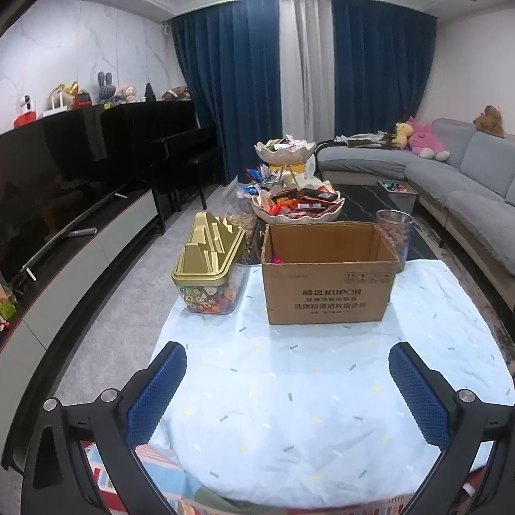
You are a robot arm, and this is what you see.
If a spotlight crossed the photo starting at the right edge, would it light the black piano after or before lighting the centre?
after

To put the black piano at the image centre by turning the camera, should the camera turn right or left?
left

